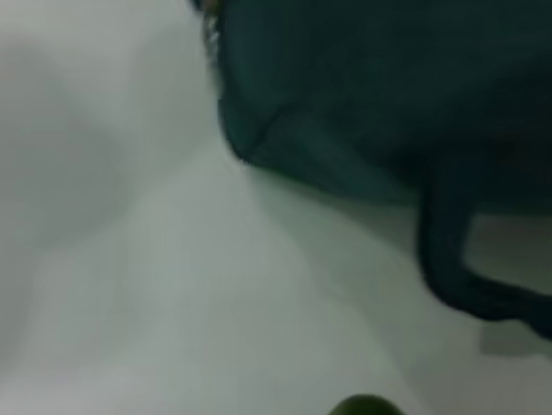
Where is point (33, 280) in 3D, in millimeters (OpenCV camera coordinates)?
(-87, 26, 342)

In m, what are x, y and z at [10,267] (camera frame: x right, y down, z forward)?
(-0.096, 0.022, 0.346)

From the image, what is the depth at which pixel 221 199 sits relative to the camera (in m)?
0.357

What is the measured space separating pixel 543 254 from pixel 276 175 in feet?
0.330

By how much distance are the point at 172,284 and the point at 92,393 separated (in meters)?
0.047

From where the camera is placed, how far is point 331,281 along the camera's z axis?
1.095ft

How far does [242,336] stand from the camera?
324 millimetres

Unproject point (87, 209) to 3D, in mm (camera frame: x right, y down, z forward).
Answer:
(-71, 1, 359)

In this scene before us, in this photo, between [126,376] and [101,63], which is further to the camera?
[101,63]

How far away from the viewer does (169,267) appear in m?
0.342

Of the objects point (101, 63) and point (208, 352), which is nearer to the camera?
point (208, 352)

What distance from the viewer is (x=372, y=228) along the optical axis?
346mm

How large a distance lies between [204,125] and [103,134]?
0.132 ft

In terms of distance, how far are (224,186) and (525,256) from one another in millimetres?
113

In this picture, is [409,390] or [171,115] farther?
[171,115]

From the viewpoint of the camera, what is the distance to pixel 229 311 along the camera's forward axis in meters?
0.329

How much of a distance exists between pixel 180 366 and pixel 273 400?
0.034 meters

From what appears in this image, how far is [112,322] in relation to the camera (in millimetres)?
330

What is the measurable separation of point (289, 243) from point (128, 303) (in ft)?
0.201

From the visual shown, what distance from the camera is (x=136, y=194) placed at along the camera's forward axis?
36.1 centimetres

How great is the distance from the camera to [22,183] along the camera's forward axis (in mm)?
368
